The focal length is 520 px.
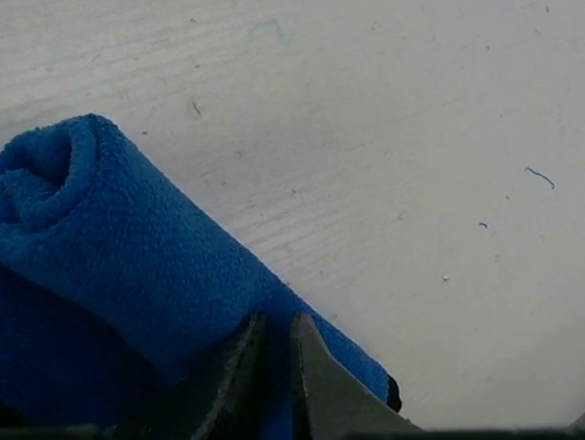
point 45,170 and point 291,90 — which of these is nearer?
point 45,170

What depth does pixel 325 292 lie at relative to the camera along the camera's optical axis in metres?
0.189

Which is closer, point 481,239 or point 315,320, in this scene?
point 315,320

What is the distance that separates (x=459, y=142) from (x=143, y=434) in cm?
18.5

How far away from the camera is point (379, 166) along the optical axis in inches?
7.79

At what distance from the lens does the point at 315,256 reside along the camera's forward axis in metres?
0.186

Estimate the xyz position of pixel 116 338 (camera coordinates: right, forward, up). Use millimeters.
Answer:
(-44, 130, -30)

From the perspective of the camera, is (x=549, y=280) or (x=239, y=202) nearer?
(x=239, y=202)

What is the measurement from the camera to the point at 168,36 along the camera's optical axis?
15.8 centimetres

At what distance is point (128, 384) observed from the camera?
13.5 cm

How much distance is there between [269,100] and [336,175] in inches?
1.42

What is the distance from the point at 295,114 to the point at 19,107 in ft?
0.275

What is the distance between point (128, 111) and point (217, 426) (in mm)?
107

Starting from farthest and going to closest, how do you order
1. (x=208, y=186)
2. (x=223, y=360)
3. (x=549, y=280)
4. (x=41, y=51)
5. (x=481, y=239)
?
(x=549, y=280), (x=481, y=239), (x=208, y=186), (x=41, y=51), (x=223, y=360)

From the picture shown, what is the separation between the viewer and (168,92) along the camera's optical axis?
159 millimetres

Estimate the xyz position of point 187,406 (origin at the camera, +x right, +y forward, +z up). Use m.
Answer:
(-0.017, 0.082, -0.030)

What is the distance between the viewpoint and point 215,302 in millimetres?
129

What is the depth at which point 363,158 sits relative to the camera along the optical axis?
0.637 ft

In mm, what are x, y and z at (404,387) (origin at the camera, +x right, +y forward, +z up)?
(46, 209, -68)

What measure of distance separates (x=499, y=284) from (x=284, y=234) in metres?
0.114

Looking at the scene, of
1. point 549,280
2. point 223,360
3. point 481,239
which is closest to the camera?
point 223,360

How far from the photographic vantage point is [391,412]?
0.259ft
